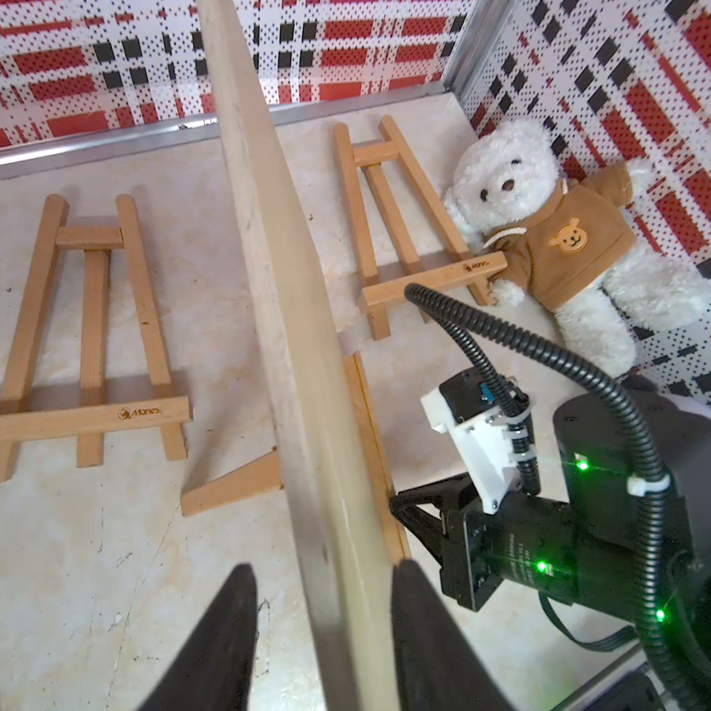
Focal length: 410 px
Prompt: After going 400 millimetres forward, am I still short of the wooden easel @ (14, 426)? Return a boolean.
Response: False

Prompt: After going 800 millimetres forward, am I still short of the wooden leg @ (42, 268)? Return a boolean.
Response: False

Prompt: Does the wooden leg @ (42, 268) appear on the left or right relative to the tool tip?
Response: Left!

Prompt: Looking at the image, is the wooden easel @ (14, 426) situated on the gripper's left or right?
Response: From what I can see, left.

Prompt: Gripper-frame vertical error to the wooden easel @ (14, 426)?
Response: Go 119 millimetres down.

